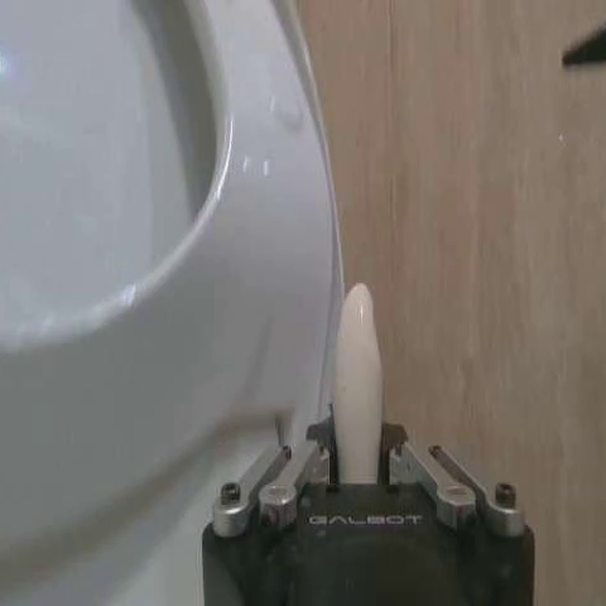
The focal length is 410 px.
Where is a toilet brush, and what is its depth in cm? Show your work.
Location: (356, 379)
Edge pixels: (333, 382), (383, 385)
Size in pixels = √((383 - 333)² + (385 - 382)²) = 50 px
Physical size ≈ 2.1 cm
Distance from the camera = focal length × physical size / size in pixels = 410 × 2.1 / 50 = 17.2 cm
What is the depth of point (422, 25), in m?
0.64
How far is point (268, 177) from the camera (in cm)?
24.7
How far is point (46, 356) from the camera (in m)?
0.16
